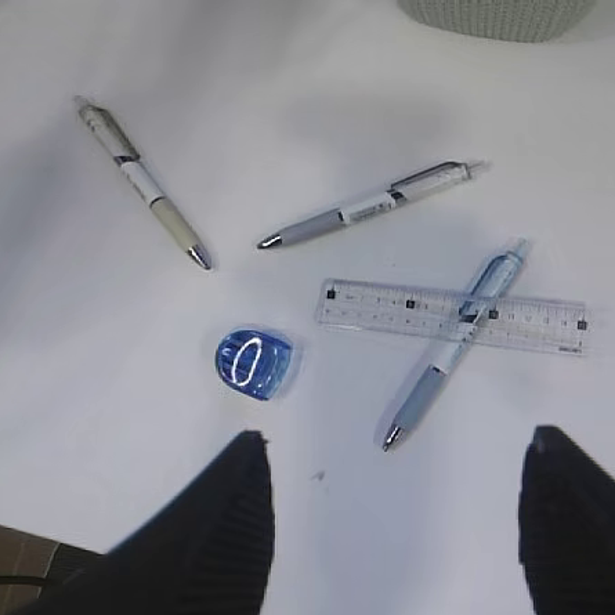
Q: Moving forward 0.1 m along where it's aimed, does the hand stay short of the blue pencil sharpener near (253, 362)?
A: Yes
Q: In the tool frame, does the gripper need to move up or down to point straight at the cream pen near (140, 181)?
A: Down
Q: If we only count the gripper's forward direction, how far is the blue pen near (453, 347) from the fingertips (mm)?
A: 247 mm
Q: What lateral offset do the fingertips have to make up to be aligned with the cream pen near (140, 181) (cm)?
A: Left 15.2 cm
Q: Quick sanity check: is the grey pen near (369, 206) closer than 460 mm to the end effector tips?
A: Yes
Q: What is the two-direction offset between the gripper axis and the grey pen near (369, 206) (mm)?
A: Left 8 mm and down 42 mm
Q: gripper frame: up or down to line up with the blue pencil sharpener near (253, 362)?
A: Down
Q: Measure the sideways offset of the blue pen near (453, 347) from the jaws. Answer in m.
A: Right 0.041 m
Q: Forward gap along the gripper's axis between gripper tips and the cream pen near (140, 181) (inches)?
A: 12.9 in
